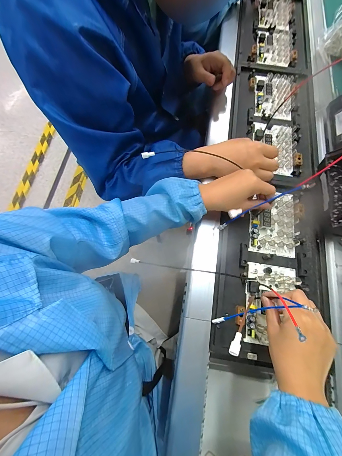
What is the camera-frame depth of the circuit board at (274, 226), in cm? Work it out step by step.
Edges: (289, 194), (289, 258)
Real size parallel to the image plane ≈ 12.5 cm
Size in the image = 258 − 194 = 64 px
Focal length ≈ 200 px
Distance = focal length × real size ÷ size in the image = 200 × 12.5 ÷ 64 = 39.1 cm
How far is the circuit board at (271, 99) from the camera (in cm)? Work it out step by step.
Edges: (275, 73), (275, 118)
Real size parallel to the image plane ≈ 11.4 cm
Size in the image = 118 − 73 = 45 px
Distance = focal length × real size ÷ size in the image = 200 × 11.4 ÷ 45 = 50.7 cm
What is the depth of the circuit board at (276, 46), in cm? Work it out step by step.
Edges: (276, 30), (276, 66)
Real size parallel to the image plane ≈ 10.0 cm
Size in the image = 66 − 30 = 36 px
Distance = focal length × real size ÷ size in the image = 200 × 10.0 ÷ 36 = 55.6 cm
